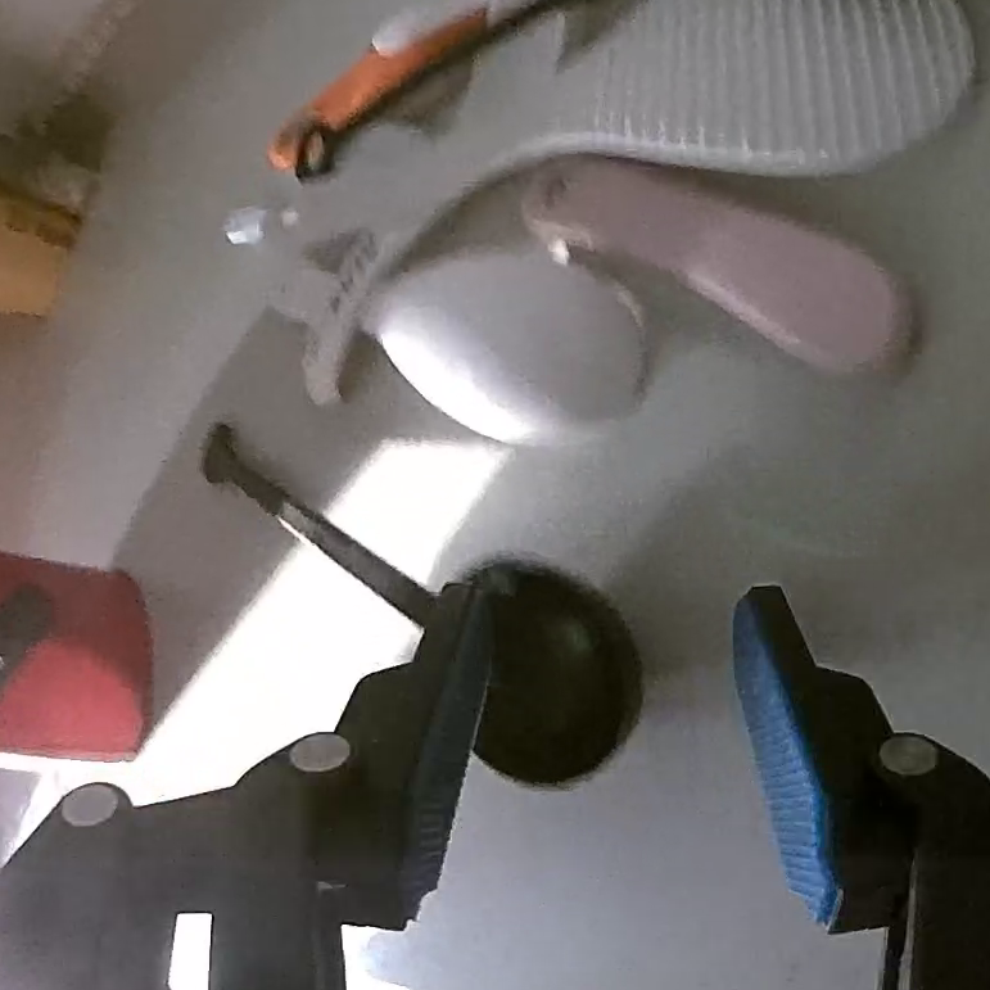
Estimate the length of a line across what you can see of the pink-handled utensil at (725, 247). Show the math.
True size ~ 2.0 cm
Opposite edges: (704, 298), (745, 201)
Apparent size = sqrt((745 - 704)**2 + (298 - 201)**2) = 105 px
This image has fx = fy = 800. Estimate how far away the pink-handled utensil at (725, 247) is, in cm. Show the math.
Distance = focal length * true size / apparent size = 800 * 2.0 / 105 = 15.2 cm
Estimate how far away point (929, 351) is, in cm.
12.5
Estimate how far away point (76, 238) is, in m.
0.464
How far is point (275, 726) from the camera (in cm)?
20.3
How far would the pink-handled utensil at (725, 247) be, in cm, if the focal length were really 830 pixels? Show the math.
Distance = focal length * true size / apparent size = 830 * 2.0 / 105 = 15.8 cm
